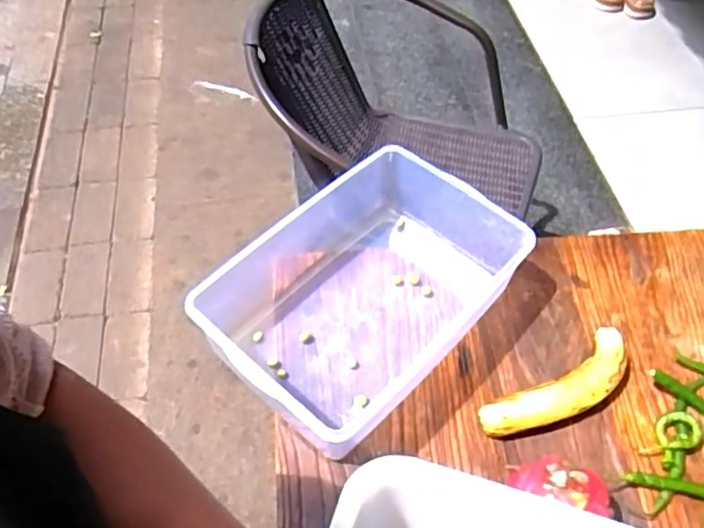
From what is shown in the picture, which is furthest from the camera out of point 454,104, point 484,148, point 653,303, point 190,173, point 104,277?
point 454,104

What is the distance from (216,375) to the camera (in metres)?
1.435

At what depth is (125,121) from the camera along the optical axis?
6.257 ft

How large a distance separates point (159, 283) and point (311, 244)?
0.914 metres

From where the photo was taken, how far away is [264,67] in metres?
1.072

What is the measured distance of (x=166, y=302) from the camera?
5.068ft

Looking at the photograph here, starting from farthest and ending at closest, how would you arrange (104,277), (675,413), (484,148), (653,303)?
(104,277) > (484,148) > (653,303) > (675,413)

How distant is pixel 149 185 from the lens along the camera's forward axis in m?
1.753

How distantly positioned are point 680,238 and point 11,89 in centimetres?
198.4

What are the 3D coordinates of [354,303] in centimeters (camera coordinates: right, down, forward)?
(0.3, 4.5, 73.3)

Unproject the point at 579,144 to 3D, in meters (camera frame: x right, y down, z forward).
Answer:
(0.685, -0.360, 1.939)

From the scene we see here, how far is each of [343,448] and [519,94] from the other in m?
1.673

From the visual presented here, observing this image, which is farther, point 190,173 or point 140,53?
point 140,53

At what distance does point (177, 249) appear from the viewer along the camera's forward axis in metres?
1.626

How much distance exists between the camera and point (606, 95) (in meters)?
2.491

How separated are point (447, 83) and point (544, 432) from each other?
5.016ft

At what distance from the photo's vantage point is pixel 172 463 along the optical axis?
1.220 ft

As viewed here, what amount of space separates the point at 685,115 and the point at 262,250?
1.723 m

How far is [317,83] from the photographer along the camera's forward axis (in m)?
1.237

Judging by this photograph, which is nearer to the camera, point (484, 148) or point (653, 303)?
point (653, 303)

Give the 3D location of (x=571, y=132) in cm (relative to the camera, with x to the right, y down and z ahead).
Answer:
(66.8, -40.1, 196.1)

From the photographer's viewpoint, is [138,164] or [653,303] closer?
[653,303]

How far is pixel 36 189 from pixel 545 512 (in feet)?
5.449
